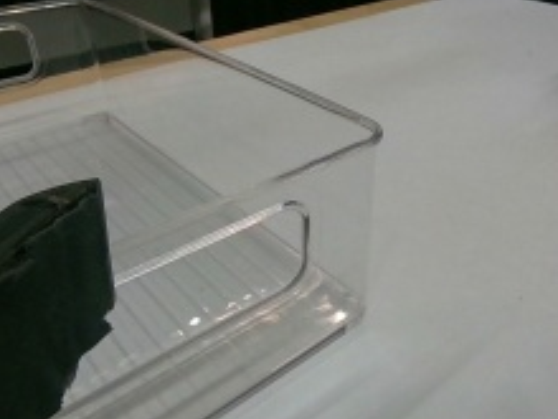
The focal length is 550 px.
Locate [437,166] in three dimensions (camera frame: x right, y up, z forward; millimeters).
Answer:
(92, 25, 311)

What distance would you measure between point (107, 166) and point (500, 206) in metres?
0.217

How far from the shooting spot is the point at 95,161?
327mm

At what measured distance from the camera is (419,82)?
1.386 ft

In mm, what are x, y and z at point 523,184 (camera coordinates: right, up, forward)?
(135, 14, 292)

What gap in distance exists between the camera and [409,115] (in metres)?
0.372

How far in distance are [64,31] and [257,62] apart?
0.163m

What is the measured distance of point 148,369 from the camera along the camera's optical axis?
156 mm

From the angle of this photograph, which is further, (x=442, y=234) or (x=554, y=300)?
(x=442, y=234)

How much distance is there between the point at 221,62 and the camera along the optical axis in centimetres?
24.0

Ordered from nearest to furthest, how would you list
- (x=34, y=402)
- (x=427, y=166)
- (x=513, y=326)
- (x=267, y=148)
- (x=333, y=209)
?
(x=34, y=402)
(x=333, y=209)
(x=513, y=326)
(x=267, y=148)
(x=427, y=166)

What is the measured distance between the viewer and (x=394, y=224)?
265 millimetres

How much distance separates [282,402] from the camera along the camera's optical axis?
7.33 inches

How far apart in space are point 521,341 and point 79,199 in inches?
6.83

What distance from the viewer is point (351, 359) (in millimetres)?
199

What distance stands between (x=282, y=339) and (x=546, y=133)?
0.251m

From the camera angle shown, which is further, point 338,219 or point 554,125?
point 554,125

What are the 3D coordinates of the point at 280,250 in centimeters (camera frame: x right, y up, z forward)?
(0.1, -1.5, 20.3)

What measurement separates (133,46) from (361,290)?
0.659ft

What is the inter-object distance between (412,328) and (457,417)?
4.0 centimetres

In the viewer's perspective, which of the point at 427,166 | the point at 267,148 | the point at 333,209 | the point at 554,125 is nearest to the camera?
the point at 333,209

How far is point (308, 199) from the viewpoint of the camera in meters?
0.158

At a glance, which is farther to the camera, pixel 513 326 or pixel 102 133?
pixel 102 133
